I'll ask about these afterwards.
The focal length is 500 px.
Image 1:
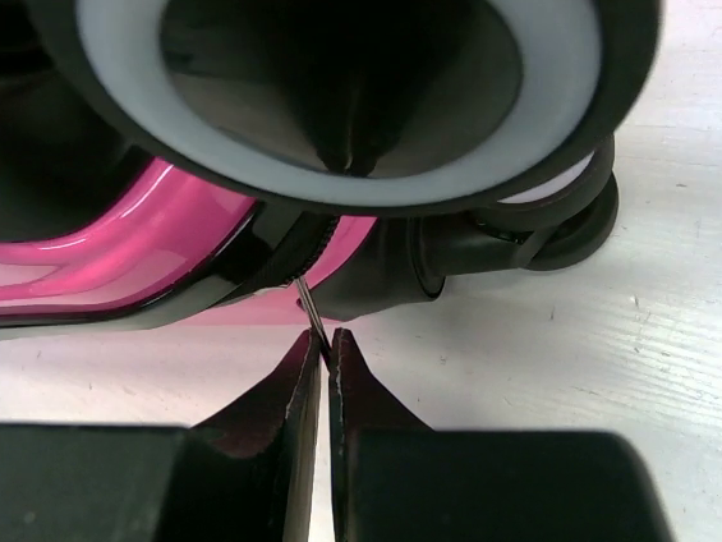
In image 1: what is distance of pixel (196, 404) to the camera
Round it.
About 27 cm.

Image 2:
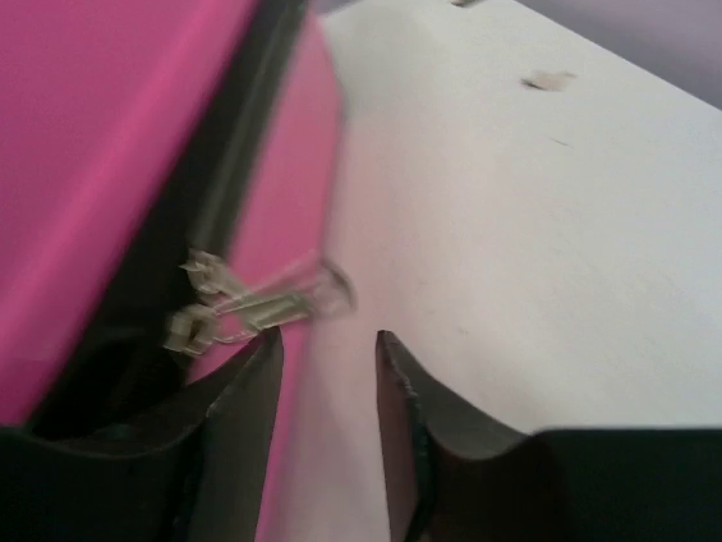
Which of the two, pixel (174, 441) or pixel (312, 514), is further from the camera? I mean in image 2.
Pixel (312, 514) is further away.

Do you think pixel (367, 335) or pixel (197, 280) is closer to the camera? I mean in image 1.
The closer one is pixel (197, 280).

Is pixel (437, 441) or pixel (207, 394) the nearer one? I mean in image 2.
Should be pixel (437, 441).

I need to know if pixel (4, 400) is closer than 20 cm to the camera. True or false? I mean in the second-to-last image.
false

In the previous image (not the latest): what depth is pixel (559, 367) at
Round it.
Approximately 19 cm.

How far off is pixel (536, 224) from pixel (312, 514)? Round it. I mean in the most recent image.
About 18 cm, straight-line.

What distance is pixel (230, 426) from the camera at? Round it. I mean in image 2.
Roughly 9 cm from the viewpoint.

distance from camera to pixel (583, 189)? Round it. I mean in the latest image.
Pixel (583, 189) sits about 28 cm away.

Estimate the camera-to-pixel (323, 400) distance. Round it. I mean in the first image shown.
Around 9 cm.

